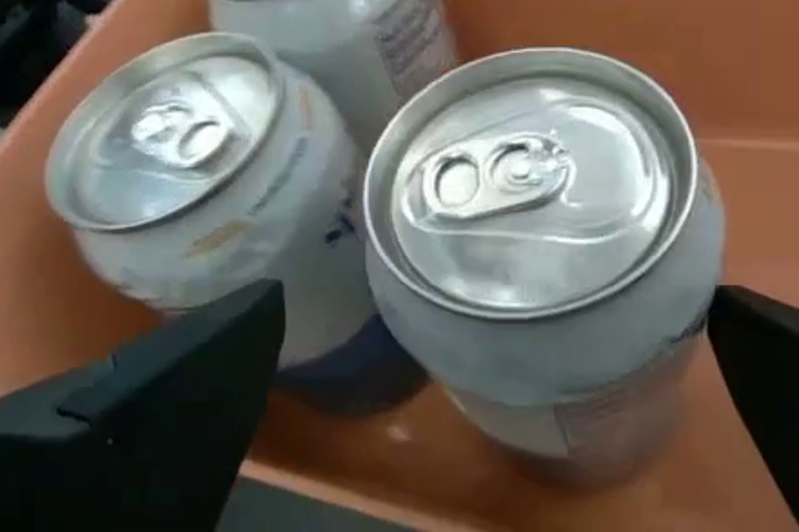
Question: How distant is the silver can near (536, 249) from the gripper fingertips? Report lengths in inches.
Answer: 0.8 inches.

